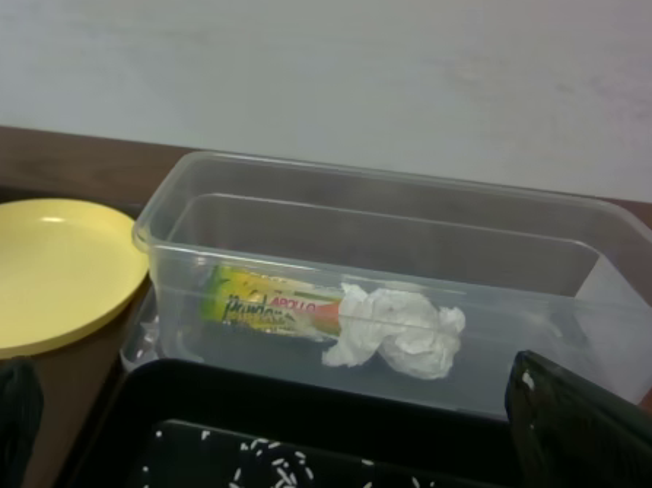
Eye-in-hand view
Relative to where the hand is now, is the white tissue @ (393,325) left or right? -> right
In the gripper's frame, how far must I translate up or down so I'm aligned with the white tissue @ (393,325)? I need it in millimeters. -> down by 88
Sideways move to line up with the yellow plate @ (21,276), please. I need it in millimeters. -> left by 190
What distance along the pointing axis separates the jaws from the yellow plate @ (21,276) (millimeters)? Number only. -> 242
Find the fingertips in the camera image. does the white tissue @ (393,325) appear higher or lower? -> higher
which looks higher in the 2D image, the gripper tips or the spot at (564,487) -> the gripper tips
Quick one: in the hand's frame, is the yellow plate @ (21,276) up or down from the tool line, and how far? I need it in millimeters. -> down by 118
